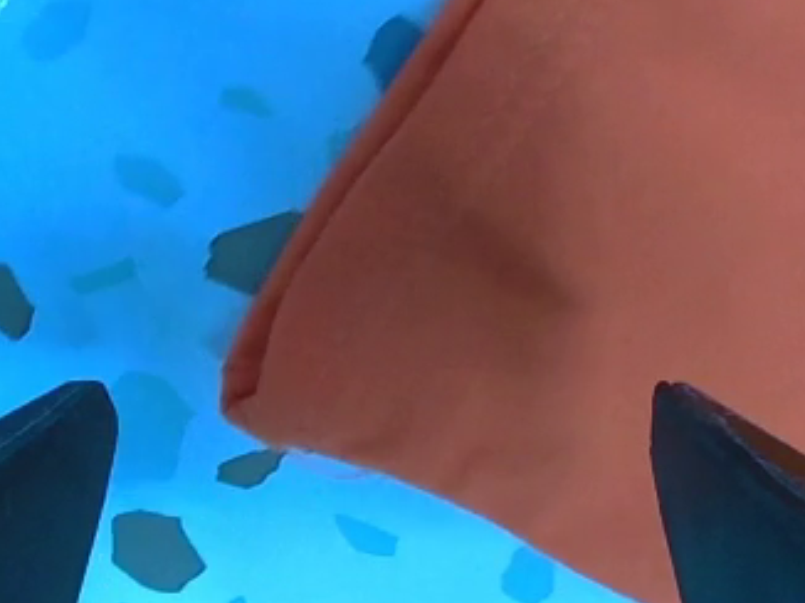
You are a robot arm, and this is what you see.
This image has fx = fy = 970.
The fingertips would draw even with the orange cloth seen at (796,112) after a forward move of 4.4 cm.
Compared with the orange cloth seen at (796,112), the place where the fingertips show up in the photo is lower.
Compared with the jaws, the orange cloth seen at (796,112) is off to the right.
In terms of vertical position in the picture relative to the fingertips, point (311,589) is further down.
